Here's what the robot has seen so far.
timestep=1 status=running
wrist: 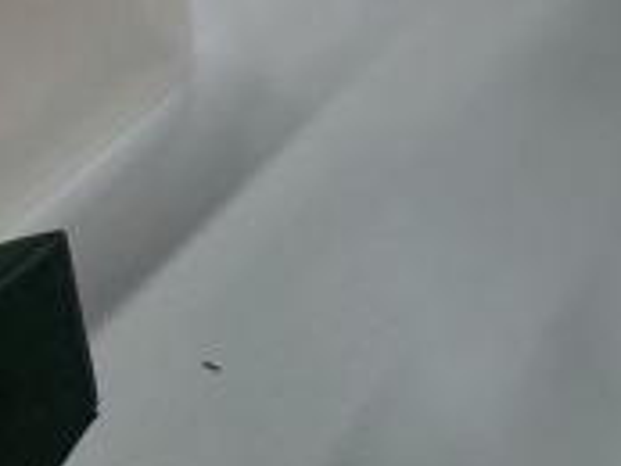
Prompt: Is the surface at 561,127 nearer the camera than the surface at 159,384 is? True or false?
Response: false

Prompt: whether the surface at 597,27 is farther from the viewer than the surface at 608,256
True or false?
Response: true

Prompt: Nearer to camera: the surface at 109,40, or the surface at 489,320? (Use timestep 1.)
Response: the surface at 489,320

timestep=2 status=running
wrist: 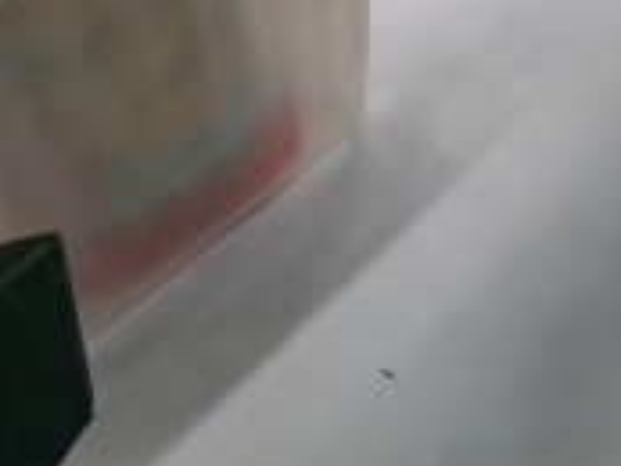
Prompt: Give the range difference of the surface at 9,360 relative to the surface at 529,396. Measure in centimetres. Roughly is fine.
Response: -9 cm

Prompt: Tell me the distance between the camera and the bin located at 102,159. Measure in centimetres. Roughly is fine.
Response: 17 cm

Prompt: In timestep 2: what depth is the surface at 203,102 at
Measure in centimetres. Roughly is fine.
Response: 18 cm

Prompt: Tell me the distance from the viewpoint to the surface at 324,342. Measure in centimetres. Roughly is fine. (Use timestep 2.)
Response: 19 cm

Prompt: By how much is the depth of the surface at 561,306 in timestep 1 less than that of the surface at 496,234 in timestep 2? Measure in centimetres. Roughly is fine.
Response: 5 cm

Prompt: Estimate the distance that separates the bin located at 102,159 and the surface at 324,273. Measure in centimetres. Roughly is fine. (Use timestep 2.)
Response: 6 cm

